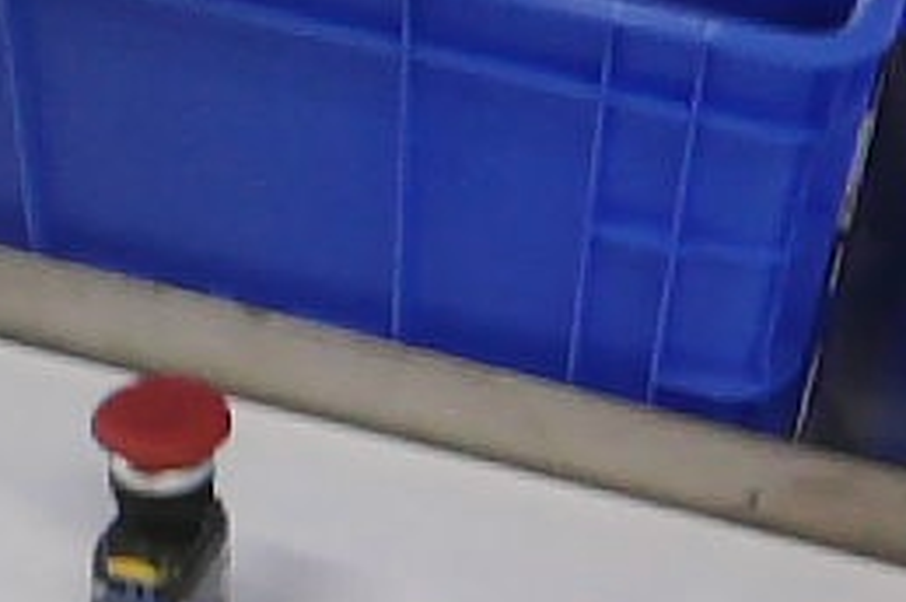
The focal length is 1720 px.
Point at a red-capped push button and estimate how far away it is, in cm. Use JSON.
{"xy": [159, 425], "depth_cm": 48.2}
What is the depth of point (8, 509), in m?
0.561
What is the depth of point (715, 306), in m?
0.570
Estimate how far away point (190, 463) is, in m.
0.477
